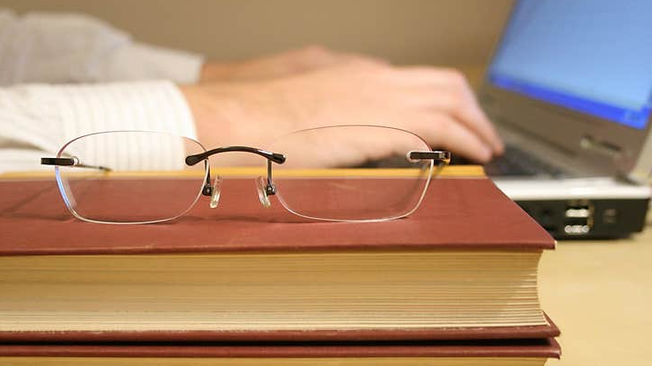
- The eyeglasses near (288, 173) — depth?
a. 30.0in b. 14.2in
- b
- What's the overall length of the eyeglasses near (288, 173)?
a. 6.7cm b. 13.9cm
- b
